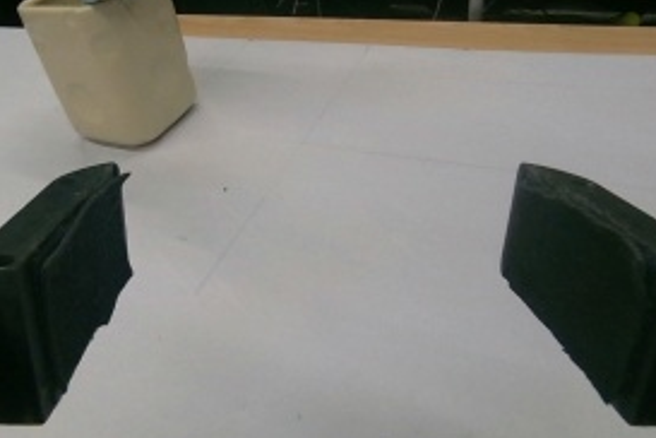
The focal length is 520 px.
Query: is the cream square cup thinner than 5 cm across
Result: Nope
Query: Estimate the camera's range to the cream square cup. A rough figure will do.
Result: 33 cm
